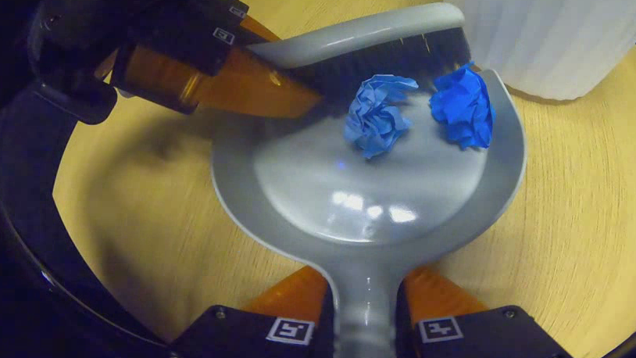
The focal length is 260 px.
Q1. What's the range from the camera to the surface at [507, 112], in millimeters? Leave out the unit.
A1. 123

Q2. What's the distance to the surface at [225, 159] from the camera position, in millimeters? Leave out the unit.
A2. 166

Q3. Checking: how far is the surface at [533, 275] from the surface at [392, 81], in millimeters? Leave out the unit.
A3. 197

